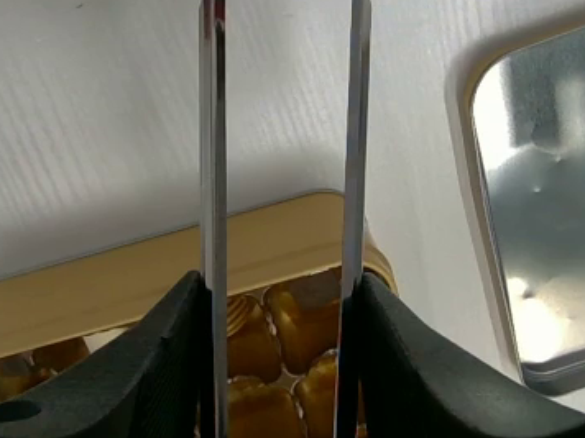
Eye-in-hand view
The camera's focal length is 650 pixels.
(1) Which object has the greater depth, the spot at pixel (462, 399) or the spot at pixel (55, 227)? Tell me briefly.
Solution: The farther one is the spot at pixel (55, 227).
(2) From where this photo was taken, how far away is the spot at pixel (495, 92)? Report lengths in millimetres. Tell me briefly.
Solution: About 261 millimeters from the camera.
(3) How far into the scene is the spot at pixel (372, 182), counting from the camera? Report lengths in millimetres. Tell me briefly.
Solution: Looks like 274 millimeters.
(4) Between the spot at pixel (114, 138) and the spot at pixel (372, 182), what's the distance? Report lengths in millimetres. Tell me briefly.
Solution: I'd say 107 millimeters.
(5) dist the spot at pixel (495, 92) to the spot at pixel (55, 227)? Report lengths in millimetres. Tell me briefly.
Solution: They're about 189 millimeters apart.
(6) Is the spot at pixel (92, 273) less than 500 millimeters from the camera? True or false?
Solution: true
